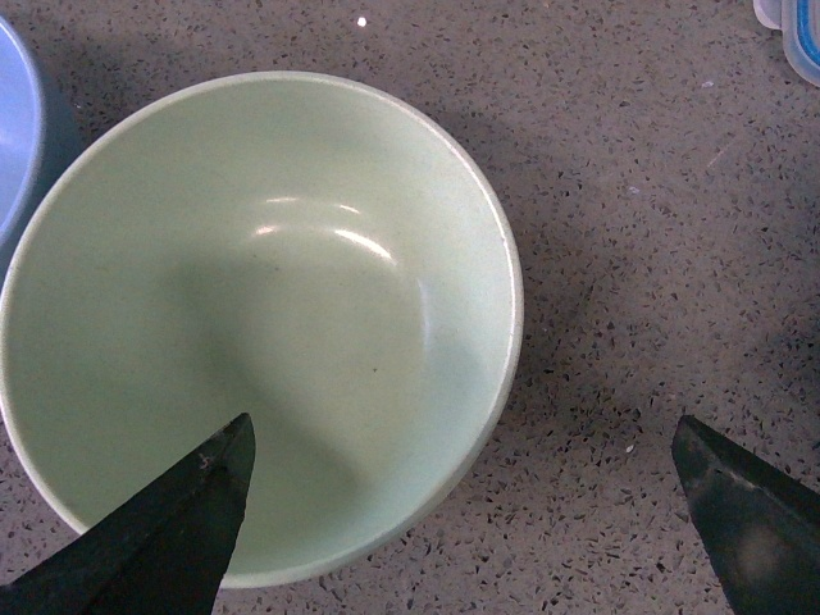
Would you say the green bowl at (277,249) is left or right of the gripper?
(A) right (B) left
(B) left
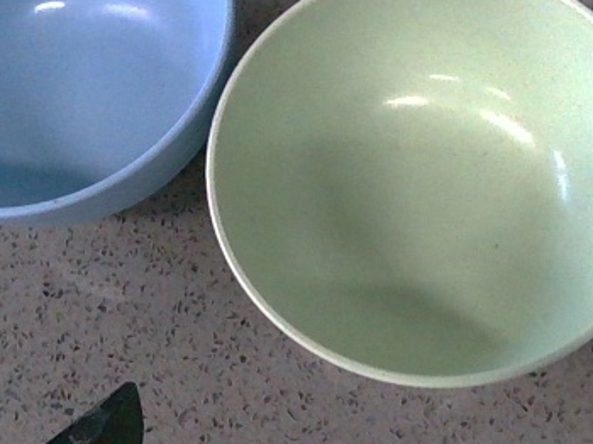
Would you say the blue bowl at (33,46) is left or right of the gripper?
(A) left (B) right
(A) left
